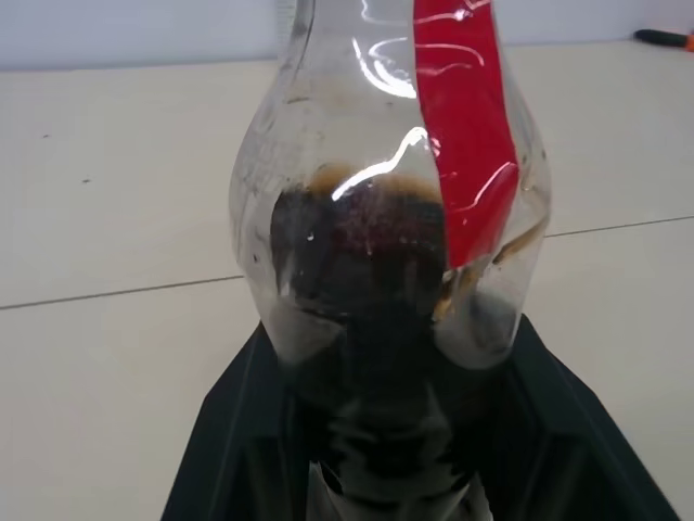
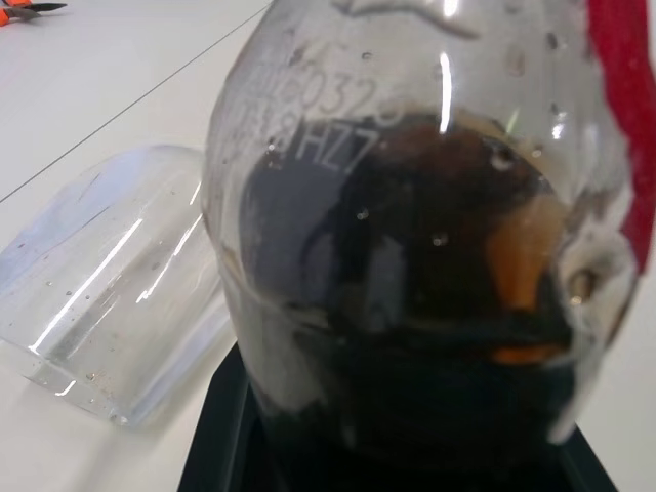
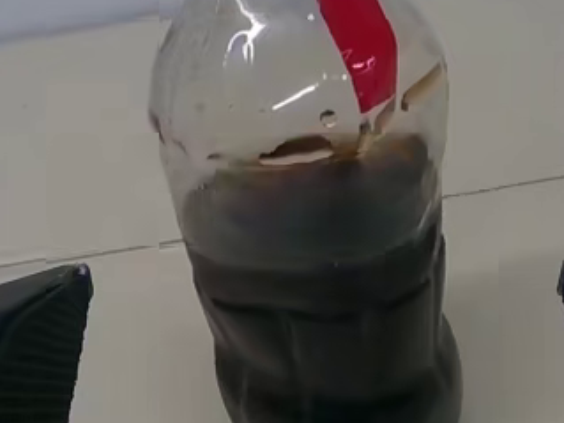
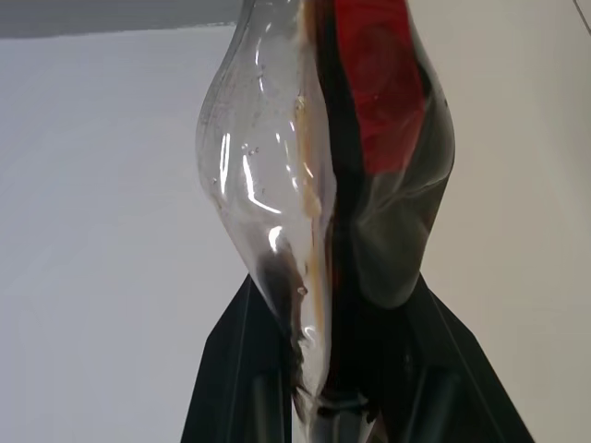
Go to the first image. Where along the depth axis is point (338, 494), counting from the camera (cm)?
The distance from the camera to point (338, 494) is 6.9 centimetres.
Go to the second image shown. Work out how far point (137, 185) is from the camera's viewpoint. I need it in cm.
The distance between the lens and point (137, 185) is 22.3 centimetres.
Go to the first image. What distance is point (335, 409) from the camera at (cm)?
Point (335, 409) appears at a camera distance of 6.2 centimetres.
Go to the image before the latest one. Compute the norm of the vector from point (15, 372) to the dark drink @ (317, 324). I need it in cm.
Point (15, 372) and the dark drink @ (317, 324) sit about 8.4 centimetres from each other.
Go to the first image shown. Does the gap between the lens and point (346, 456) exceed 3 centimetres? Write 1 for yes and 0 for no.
1
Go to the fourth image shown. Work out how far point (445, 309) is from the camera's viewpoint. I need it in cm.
The depth of point (445, 309) is 7.0 centimetres.
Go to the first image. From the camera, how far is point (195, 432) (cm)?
The camera is separated from point (195, 432) by 6.0 centimetres.
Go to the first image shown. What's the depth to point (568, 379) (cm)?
The photo places point (568, 379) at a depth of 6.7 centimetres.
